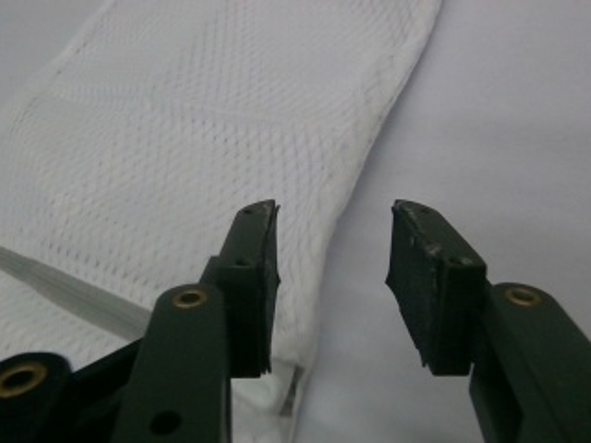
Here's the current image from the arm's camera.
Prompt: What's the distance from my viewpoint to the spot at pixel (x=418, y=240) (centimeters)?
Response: 8.4

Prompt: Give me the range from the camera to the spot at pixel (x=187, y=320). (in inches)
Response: 2.6

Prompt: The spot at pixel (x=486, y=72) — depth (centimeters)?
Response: 16.7

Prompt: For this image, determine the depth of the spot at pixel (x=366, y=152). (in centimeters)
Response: 16.9

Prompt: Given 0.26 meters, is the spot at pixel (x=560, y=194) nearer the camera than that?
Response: yes

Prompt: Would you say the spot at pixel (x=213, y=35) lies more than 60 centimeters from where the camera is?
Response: no

